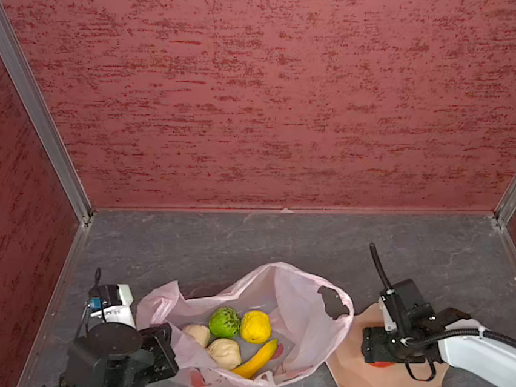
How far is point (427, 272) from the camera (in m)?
1.120
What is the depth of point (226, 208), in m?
1.273
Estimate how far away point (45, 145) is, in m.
1.063
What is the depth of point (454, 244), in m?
1.179
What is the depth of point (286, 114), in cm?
102.0
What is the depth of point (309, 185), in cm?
119.6
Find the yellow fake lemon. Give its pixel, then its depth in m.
(255, 325), 0.945 m
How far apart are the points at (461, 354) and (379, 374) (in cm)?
32.7
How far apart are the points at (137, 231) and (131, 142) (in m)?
0.243
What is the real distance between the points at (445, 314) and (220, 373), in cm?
37.3
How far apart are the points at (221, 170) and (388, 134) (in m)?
0.432
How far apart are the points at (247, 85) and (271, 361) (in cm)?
60.8
